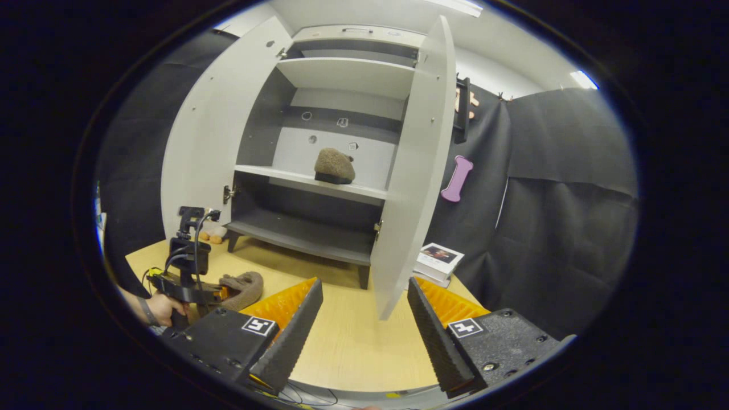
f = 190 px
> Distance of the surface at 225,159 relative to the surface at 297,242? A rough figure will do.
34 cm.
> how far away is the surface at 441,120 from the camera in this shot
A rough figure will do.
19 cm.
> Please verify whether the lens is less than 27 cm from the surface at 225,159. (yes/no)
No.
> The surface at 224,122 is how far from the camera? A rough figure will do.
31 cm.
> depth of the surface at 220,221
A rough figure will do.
41 cm.
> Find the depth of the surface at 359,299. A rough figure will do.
44 cm.
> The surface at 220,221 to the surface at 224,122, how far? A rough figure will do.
32 cm.
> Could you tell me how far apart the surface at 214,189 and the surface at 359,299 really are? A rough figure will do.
52 cm.
